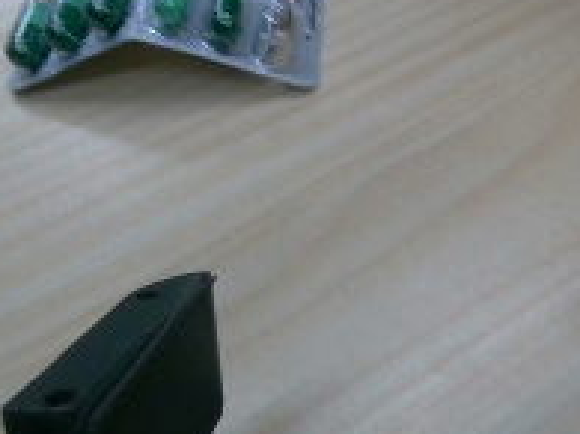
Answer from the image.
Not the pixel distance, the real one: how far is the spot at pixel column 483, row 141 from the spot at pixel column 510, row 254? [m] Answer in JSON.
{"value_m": 0.032}
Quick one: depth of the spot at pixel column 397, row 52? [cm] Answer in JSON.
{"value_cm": 17.3}
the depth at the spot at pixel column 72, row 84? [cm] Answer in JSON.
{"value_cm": 17.8}
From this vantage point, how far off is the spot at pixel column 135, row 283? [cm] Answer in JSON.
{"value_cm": 14.1}
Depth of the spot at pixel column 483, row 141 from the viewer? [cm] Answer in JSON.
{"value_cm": 15.2}
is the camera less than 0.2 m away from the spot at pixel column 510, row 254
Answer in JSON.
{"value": true}
